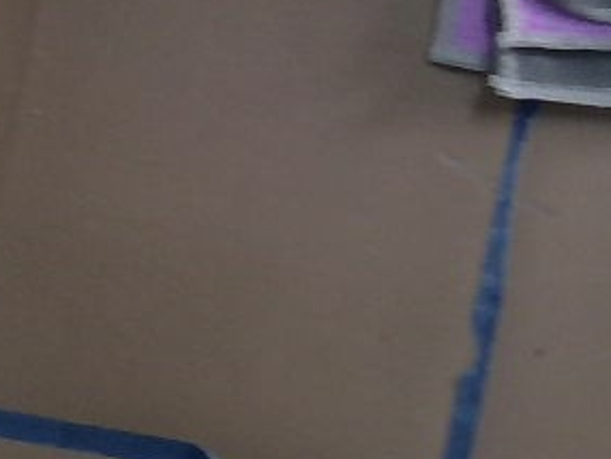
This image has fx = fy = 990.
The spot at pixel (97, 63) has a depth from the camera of 34 cm.
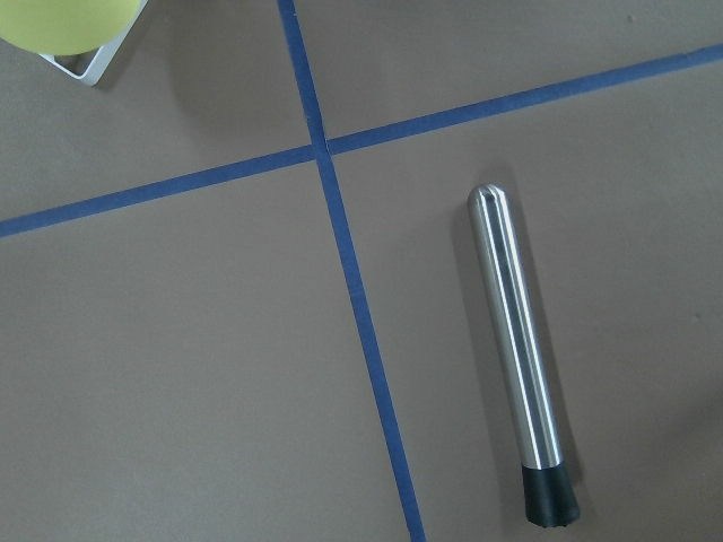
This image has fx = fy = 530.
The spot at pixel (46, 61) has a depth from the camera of 32 cm.
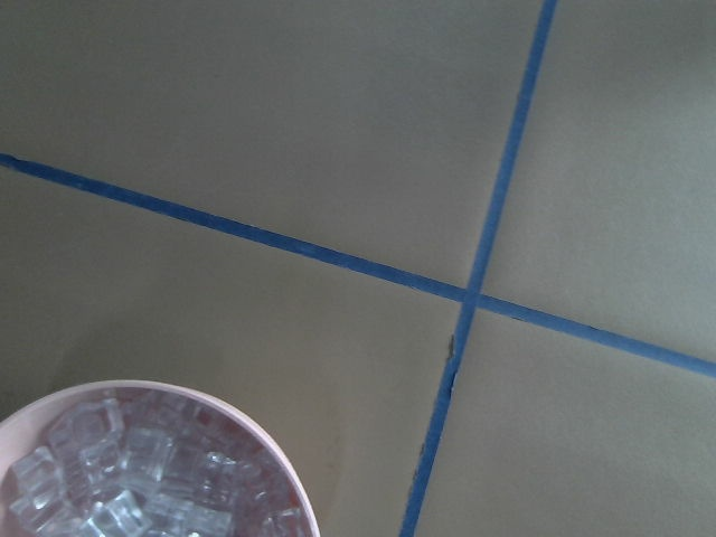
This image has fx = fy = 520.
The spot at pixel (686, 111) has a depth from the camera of 38 cm.
